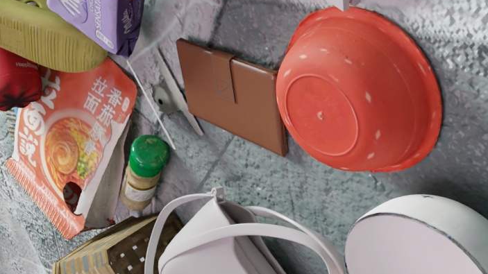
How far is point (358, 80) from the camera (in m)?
0.427
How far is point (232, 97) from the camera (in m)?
0.562
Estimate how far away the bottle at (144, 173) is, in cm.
73.2
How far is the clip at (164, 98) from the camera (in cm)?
65.1
